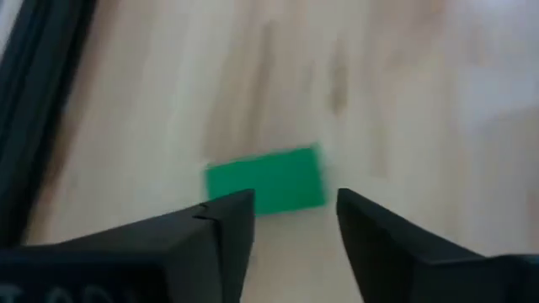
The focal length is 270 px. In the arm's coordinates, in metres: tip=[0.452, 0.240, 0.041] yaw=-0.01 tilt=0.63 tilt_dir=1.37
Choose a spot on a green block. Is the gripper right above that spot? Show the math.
Green block: at (281, 173)
Going straight down, the gripper lands at: (285, 207)
Error right in the picture ~ -0.003 m
Error up in the picture ~ 0.016 m
Picture right, in the arm's axes = (cos(yaw), sin(yaw)) = (cos(-0.01), sin(-0.01)) = (1.000, -0.010)
Picture up, in the arm's axes = (-sin(yaw), cos(yaw)) = (0.010, 1.000)
Move = error right * picture right + error up * picture up = -0.003 * (1.000, -0.010) + 0.016 * (0.010, 1.000) = (-0.003, 0.016) m
Goal = tip + move = (0.452, 0.240) + (-0.003, 0.016) = (0.449, 0.256) m
Distance to move = sqrt((-0.003)**2 + 0.016**2) = 0.016 m
Lined up (within 0.02 m)? 0.016 < 0.02, so yes
